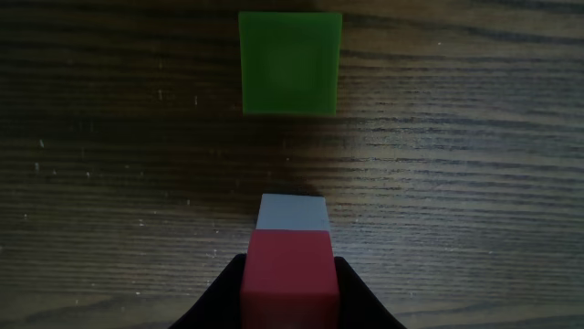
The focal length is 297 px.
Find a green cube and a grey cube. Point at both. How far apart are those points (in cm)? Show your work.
Green cube: pixel (290, 62), depth ≈ 8.0 cm
Grey cube: pixel (292, 212), depth ≈ 11.0 cm
Gap across the image ≈ 4.5 cm
Depth gap = 11.0 - 8.0 = 3.0 cm
Total distance = √(gap across the image² + depth gap²) = √(4.5² + 3.0²) = 5.4 cm
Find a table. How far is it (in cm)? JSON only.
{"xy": [474, 184], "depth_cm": 11.8}
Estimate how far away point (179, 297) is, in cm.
14.3
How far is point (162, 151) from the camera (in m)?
0.115
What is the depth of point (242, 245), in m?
0.131
